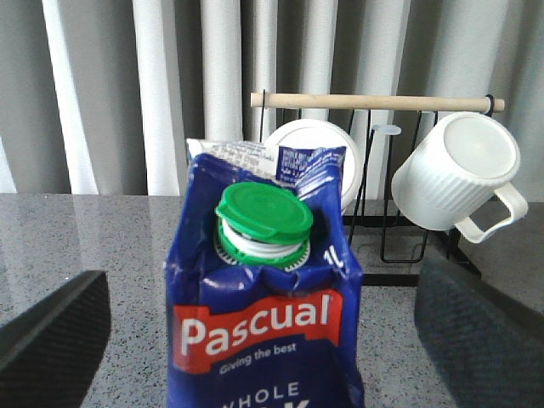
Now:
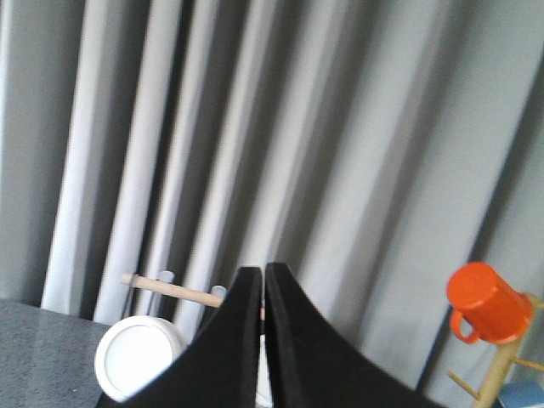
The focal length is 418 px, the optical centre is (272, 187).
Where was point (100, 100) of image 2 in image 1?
out of view
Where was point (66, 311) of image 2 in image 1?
[178, 187]
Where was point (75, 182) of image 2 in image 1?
[149, 22]
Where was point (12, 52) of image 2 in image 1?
out of view
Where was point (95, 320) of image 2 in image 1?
hidden
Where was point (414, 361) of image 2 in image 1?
out of view
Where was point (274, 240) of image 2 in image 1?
[402, 40]
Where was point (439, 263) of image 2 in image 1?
out of view
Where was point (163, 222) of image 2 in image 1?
[264, 48]
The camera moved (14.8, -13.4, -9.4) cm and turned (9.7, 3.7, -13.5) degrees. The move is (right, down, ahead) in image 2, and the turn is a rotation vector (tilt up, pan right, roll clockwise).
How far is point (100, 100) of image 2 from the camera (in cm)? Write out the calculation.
In image 1: out of view, so can't triangulate
Depth by eye ≈ 58.6 cm
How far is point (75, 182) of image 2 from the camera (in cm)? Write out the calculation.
In image 1: (149, 22)
Lens distortion: small
Corrected for the turn = (149, 22) rotated by (-9.7, -3.7, 13.5) degrees = (160, 71)
Disparity in y = 71 − 182 = -111 px
Pixels from centre = 71 − 187 = -116 px
Depth = (focal length × move down − pixels from centre × move ahead) ÷ disparity = (418 × (-13.4) − (-116) × (-9.4)) ÷ (-111) = (-5601.2 − 1090.4) ÷ (-111) = -6691.6 ÷ (-111) = 60.3 cm
